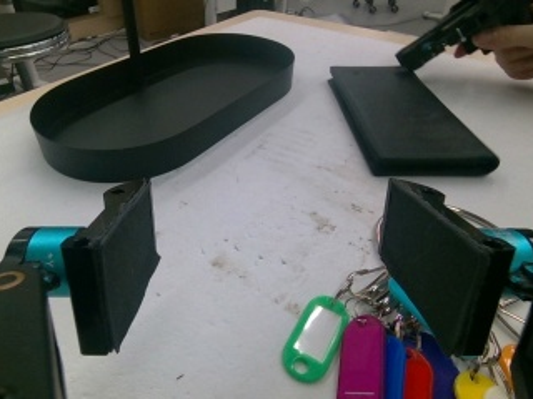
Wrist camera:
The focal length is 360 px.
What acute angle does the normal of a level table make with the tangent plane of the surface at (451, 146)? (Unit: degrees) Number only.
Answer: 90
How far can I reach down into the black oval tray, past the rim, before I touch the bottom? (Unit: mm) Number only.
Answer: 29
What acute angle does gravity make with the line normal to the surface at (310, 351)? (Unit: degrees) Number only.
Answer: 2
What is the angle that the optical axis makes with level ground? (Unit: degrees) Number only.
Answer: 40
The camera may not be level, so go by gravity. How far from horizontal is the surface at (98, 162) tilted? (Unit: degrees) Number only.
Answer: 88
